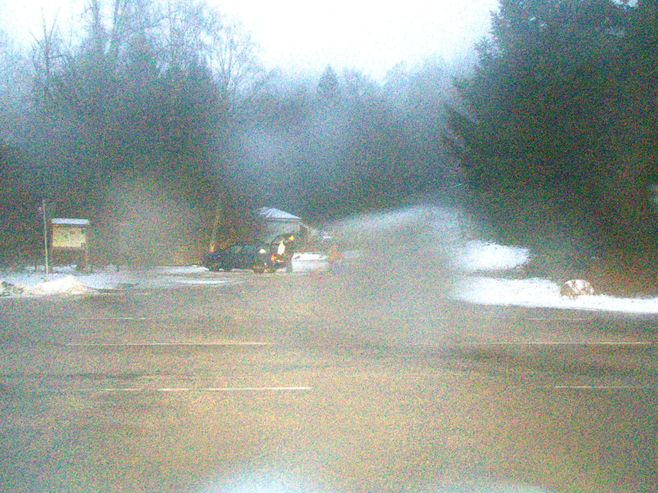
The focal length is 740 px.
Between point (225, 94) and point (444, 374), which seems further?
point (225, 94)

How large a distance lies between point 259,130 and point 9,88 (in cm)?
1964

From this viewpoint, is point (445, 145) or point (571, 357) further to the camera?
point (445, 145)

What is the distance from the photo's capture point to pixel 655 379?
8.42 metres

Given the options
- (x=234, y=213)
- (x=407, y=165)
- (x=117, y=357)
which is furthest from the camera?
(x=407, y=165)

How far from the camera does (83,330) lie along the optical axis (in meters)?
12.4

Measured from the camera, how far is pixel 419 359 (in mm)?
9494

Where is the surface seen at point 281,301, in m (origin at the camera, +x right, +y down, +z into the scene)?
(-1.26, 1.38, 19.45)

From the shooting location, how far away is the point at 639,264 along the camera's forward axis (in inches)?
892

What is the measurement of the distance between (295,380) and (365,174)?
61098 millimetres

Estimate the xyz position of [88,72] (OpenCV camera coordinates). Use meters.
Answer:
(-10.16, -7.03, 31.05)

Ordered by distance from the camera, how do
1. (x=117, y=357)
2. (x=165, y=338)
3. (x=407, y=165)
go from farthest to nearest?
1. (x=407, y=165)
2. (x=165, y=338)
3. (x=117, y=357)

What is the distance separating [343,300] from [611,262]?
356 inches

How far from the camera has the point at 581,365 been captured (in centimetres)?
932

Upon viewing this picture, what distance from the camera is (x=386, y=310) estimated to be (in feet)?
55.7

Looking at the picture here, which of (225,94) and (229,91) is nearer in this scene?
(225,94)

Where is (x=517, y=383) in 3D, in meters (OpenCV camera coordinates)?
(2.06, 1.43, 8.12)

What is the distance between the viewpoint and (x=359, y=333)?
1211 centimetres

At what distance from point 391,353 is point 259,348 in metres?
1.88

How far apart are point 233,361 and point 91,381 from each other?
186 centimetres

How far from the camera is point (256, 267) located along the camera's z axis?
1437 inches

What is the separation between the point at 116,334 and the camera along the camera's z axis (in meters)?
11.7

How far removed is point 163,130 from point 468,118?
52.7 ft
